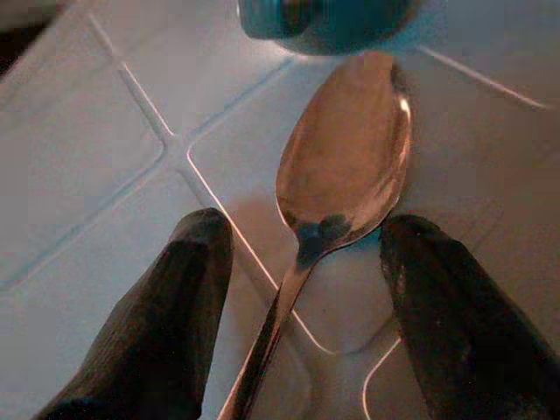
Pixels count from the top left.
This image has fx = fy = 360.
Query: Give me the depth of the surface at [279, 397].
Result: I'd say 8.7 cm.
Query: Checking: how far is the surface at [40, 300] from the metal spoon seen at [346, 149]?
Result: They're about 11.4 cm apart.
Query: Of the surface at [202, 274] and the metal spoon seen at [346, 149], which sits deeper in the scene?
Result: The metal spoon seen at [346, 149] lies farther out.
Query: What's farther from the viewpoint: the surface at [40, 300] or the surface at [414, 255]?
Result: The surface at [40, 300], it's more distant.
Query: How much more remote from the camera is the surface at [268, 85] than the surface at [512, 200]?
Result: 5.2 cm more distance.
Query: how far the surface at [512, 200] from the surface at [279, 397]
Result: It comes to 8.1 cm.
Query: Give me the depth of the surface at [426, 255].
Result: Looks like 7.7 cm.
